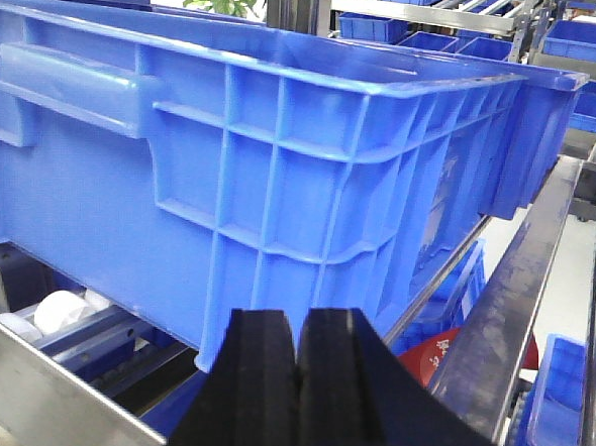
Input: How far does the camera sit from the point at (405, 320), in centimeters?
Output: 34 cm, roughly.
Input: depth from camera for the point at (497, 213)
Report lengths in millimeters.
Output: That's 608 mm.
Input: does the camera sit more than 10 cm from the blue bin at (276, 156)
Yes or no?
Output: yes
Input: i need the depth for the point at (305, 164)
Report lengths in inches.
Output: Around 8 in.
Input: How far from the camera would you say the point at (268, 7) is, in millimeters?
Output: That's 707 mm.
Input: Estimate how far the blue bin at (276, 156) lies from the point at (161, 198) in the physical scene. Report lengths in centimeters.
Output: I get 8 cm.
